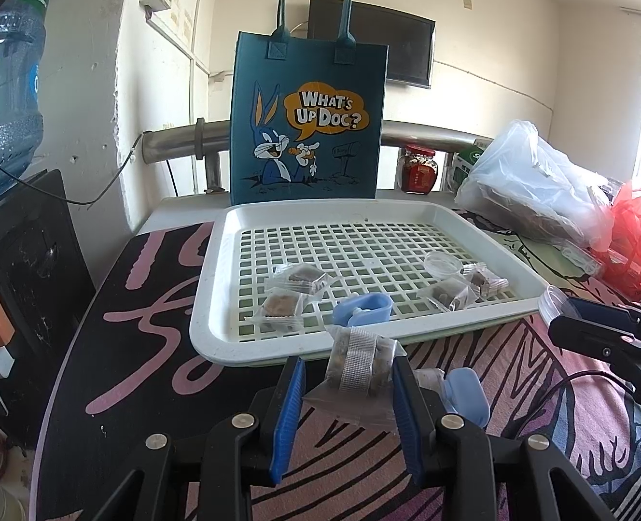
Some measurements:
[request] Can you see the blue clip? (Y/N)
[reply] Y
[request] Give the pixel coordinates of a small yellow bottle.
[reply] Can't see any small yellow bottle
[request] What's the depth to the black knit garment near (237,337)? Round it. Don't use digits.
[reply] No black knit garment visible
[request] Please identify which of the surface at (452,229) and the surface at (382,377) is nearest the camera.
[reply] The surface at (382,377)
[request] I'm trying to figure out if the surface at (552,139) or the surface at (252,240) is closer to the camera. Which?
[reply] The surface at (252,240)
